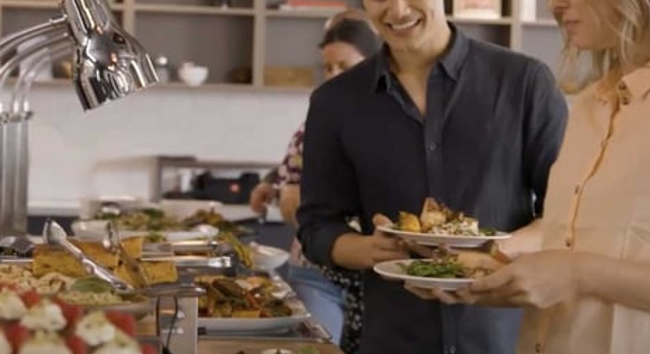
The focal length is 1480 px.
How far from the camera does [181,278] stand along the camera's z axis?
2.69 meters

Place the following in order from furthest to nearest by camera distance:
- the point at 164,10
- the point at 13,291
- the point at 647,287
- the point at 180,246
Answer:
the point at 164,10
the point at 180,246
the point at 647,287
the point at 13,291

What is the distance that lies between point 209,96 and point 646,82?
5.67 m

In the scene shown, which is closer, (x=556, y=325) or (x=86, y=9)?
(x=556, y=325)

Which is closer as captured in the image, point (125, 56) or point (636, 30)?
point (636, 30)

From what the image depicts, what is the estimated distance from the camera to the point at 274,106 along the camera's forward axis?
306 inches

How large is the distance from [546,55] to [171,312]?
5785mm

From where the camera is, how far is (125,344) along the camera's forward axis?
1304mm

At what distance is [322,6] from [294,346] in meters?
4.95

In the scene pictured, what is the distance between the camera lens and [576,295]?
86.1 inches

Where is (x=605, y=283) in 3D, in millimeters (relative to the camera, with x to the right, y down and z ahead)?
(405, 153, 2136)

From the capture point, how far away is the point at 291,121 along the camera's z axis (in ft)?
25.5

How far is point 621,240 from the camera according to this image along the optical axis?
218 centimetres

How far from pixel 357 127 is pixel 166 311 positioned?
876mm

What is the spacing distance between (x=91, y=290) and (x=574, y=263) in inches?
27.8

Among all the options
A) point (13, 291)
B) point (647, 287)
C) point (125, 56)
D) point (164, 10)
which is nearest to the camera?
point (13, 291)

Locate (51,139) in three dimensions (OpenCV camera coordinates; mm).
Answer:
(-1438, -195, 7734)

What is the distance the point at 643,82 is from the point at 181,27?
5.59m

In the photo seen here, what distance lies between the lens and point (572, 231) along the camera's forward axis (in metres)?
2.27

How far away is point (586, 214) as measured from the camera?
88.1 inches

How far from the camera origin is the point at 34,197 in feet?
25.4

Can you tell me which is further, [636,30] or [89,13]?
[89,13]

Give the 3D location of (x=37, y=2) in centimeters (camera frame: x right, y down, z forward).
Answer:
(-143, -87, 729)
